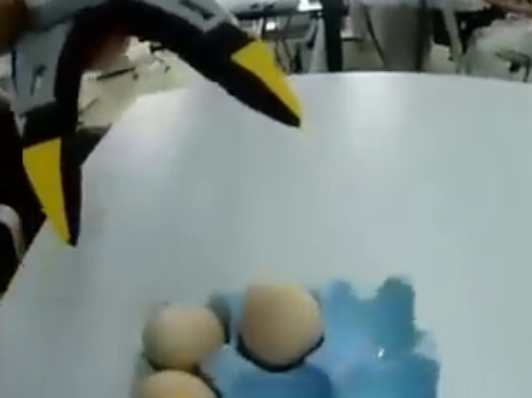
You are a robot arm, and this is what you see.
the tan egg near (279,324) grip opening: 3.7cm.
